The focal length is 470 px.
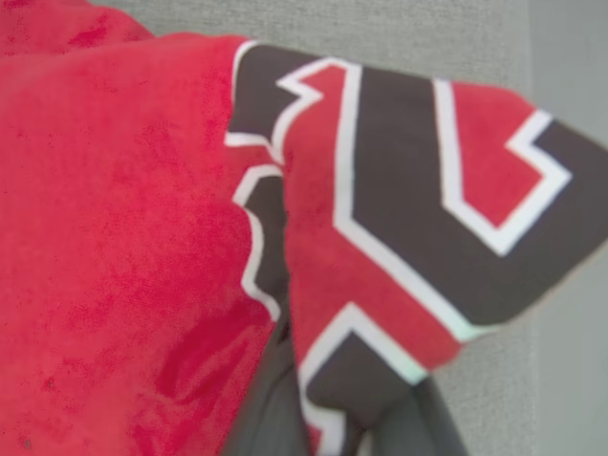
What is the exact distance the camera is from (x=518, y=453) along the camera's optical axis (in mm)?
216

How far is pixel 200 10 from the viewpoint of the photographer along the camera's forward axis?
192 millimetres

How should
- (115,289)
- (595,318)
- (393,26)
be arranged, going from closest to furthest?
(115,289) → (393,26) → (595,318)

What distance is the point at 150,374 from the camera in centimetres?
10.8

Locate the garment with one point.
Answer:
[40,267]

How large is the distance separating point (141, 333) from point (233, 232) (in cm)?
3.1

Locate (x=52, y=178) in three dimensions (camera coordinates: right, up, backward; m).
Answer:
(-0.055, 0.011, -0.105)

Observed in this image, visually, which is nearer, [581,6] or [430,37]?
[430,37]

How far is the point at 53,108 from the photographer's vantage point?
0.354 feet

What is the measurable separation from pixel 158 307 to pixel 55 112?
49 mm

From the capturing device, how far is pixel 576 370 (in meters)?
0.617

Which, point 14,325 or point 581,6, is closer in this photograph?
point 14,325

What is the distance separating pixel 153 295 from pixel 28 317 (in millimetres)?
28

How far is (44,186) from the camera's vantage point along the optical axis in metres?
0.105

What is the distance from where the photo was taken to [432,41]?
0.212 metres

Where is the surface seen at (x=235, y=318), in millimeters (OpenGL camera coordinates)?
(-16, -21, -108)

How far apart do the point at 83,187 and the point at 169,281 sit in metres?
0.027

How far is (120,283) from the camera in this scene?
10.6cm
